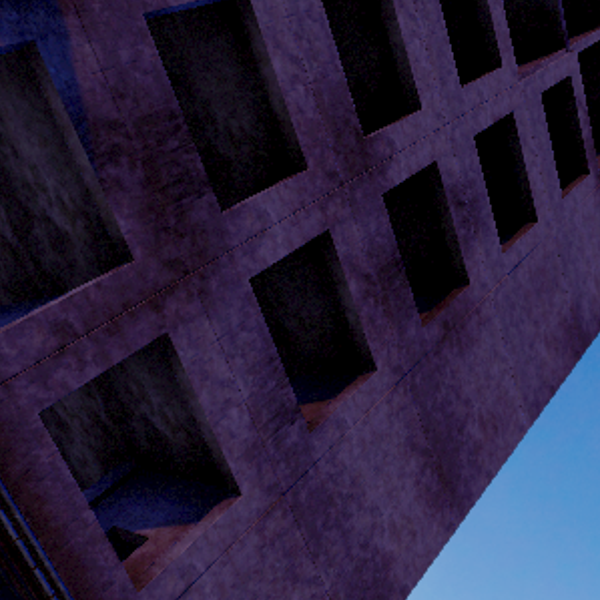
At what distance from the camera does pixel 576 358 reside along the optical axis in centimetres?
1948

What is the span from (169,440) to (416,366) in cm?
533

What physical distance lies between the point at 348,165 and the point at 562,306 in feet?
31.7

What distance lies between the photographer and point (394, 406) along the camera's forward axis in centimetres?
1286

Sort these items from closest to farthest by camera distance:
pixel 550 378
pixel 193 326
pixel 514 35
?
1. pixel 193 326
2. pixel 550 378
3. pixel 514 35

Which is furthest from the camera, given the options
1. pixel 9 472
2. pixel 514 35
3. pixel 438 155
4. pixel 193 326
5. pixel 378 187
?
pixel 514 35

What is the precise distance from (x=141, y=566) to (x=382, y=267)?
7100 millimetres

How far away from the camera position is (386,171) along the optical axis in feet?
43.2

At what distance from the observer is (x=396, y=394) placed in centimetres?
1293

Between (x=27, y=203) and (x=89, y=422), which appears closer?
(x=27, y=203)

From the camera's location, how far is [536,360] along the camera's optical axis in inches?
692

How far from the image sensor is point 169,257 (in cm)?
919

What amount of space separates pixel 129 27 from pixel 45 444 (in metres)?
5.71

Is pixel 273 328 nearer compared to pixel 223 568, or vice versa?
pixel 223 568

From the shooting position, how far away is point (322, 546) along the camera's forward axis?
1103cm

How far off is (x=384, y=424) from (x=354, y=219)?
398 centimetres

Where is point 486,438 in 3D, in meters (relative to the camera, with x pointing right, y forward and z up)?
(4.40, 15.43, -3.38)

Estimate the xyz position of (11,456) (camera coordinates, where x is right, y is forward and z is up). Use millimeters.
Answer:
(-3454, 7237, -1884)

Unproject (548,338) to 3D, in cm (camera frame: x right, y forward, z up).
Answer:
(672, 1816, -117)

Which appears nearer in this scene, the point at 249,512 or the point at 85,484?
the point at 249,512

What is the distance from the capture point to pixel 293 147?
11.5 m

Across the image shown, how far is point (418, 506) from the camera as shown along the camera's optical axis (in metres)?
13.2

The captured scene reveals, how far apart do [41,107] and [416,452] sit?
9.43m
